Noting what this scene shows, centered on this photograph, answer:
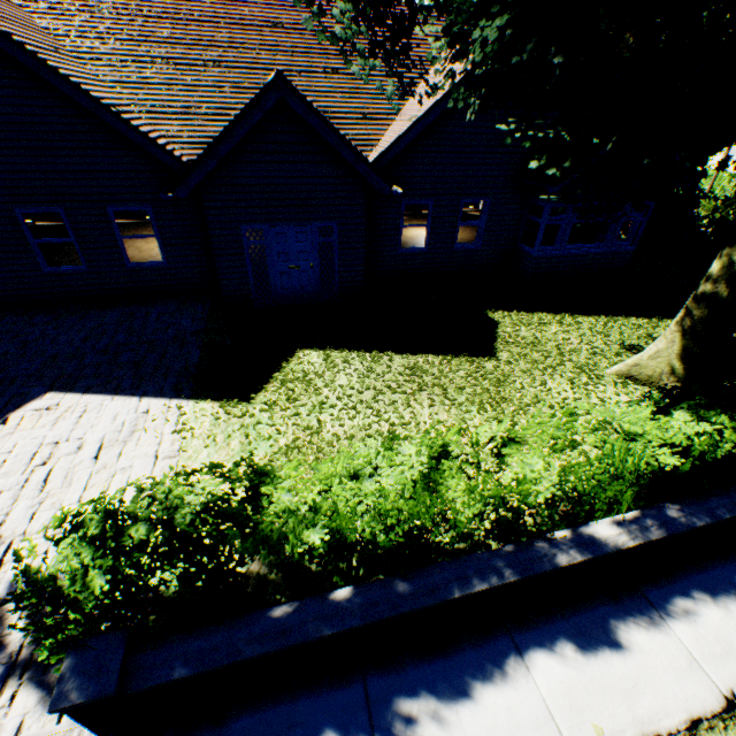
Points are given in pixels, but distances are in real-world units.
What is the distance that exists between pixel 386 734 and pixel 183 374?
22.8ft

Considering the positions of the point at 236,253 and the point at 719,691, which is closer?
the point at 719,691

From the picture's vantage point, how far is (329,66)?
11.1 m

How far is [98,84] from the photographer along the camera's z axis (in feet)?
29.3

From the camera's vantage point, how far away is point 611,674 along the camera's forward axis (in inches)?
147

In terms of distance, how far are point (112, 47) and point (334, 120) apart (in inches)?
240

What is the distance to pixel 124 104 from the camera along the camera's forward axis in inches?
365

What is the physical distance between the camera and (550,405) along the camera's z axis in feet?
23.8

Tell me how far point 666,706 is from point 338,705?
3.16m

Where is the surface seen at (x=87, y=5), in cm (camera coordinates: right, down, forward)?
(-768, -995, 1009)

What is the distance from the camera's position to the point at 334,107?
1069 centimetres

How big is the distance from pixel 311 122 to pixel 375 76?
16.4ft

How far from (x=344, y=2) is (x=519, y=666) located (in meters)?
7.62

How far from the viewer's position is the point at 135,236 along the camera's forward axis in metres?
9.95

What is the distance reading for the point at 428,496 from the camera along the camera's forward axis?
352 cm

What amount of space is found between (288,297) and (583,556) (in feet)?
30.5

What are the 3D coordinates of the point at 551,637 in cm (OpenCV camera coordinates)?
(199, 293, 399)

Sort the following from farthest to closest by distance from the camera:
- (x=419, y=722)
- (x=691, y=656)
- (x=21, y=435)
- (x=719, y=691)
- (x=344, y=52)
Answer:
(x=21, y=435)
(x=344, y=52)
(x=691, y=656)
(x=719, y=691)
(x=419, y=722)

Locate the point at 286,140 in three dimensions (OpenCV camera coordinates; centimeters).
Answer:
(-192, -537, 870)

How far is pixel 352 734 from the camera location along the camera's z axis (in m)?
3.33

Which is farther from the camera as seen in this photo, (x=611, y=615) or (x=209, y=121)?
(x=209, y=121)

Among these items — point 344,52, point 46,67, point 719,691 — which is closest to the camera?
point 719,691

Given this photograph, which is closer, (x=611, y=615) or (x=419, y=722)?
(x=419, y=722)
